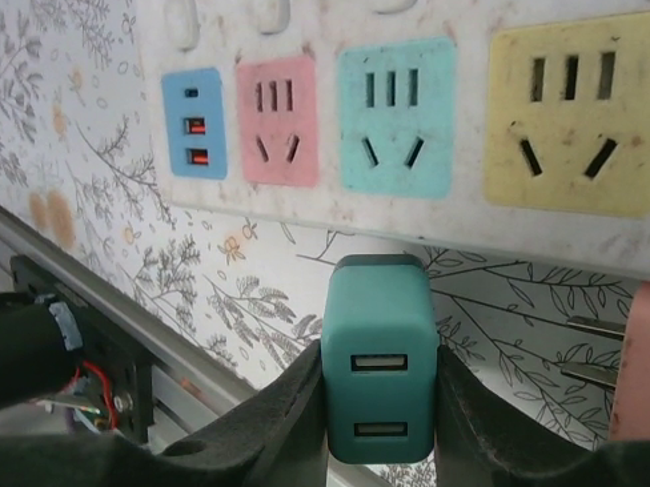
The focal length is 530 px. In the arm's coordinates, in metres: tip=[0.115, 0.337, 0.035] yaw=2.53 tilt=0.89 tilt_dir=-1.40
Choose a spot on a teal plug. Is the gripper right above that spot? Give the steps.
Teal plug: pixel (378, 337)
Where the gripper would land: (434, 333)
Offset right in the image ≈ 0.021 m (measured parallel to the ground, though from here the point appears left of the landing spot)
Offset up in the image ≈ 0.019 m
Image right, in the arm's axes = (cos(yaw), sin(yaw)) = (cos(2.53), sin(2.53)) = (-0.819, 0.574)
Image up, in the arm's axes = (-sin(yaw), cos(yaw)) = (-0.574, -0.819)
Move = offset right * image right + offset up * image up = 0.021 * (-0.819, 0.574) + 0.019 * (-0.574, -0.819) = (-0.028, -0.004) m
Target = tip + move = (0.115, 0.337) + (-0.028, -0.004) = (0.087, 0.333) m
Length of the move = sqrt((-0.028)^2 + (-0.004)^2) = 0.028 m
Lined up (within 0.02 m)? 0.028 >= 0.02, so no
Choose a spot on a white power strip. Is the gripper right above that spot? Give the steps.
White power strip: pixel (533, 115)
Where the gripper would land: (434, 333)
Offset right in the image ≈ 0.043 m
Offset up in the image ≈ 0.064 m
Image right, in the arm's axes = (cos(yaw), sin(yaw)) = (cos(2.53), sin(2.53)) = (-0.819, 0.574)
Image up, in the arm's axes = (-sin(yaw), cos(yaw)) = (-0.574, -0.819)
Move = offset right * image right + offset up * image up = 0.043 * (-0.819, 0.574) + 0.064 * (-0.574, -0.819) = (-0.072, -0.028) m
Target = tip + move = (0.115, 0.337) + (-0.072, -0.028) = (0.043, 0.309) m
Length of the move = sqrt((-0.072)^2 + (-0.028)^2) = 0.077 m
Lined up (within 0.02 m)? 0.077 >= 0.02, so no
